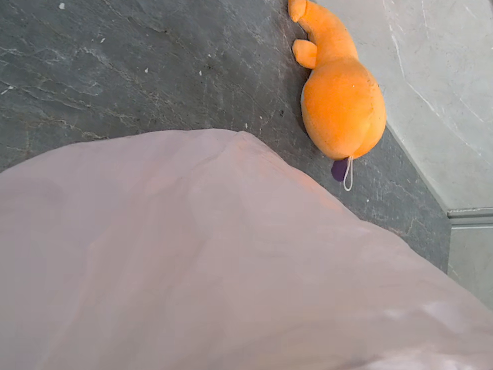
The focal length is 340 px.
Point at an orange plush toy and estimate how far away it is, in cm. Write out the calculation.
Position in the image: (343, 103)
Endpoints: (301, 97), (361, 63)
Size in the image = √((361 − 301)² + (97 − 63)²) = 69 px
Physical size ≈ 8.3 cm
Distance from the camera = focal length × physical size / size in the image = 340 × 8.3 / 69 = 40.9 cm
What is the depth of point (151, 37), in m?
0.314
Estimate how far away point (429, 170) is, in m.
0.760
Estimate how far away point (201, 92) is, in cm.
34.8
